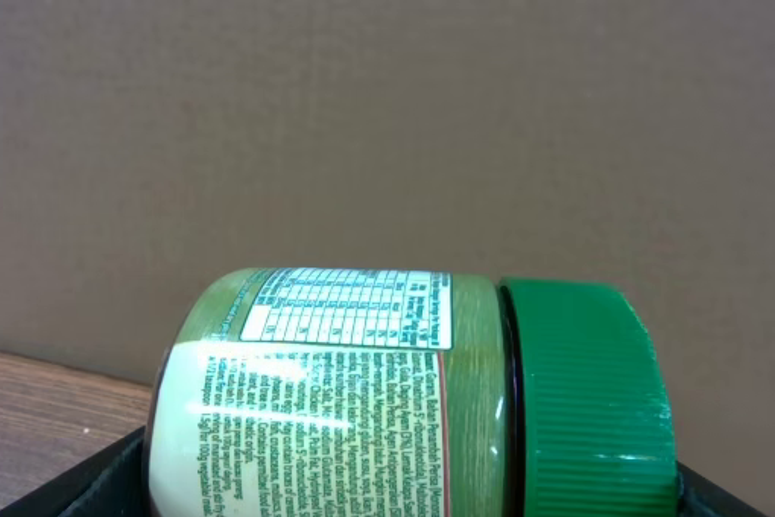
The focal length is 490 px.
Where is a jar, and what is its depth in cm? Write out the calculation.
Location: (424, 409)
Edge pixels: (152, 407), (669, 407)
Size in the image = 669 - 152 = 517 px
Actual size ~ 7.9 cm
Depth = focal length * actual size / size in the image = 490 * 7.9 / 517 = 7.5 cm
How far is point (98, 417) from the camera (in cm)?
26.5
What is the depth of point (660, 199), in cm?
18.7
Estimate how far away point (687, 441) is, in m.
0.248
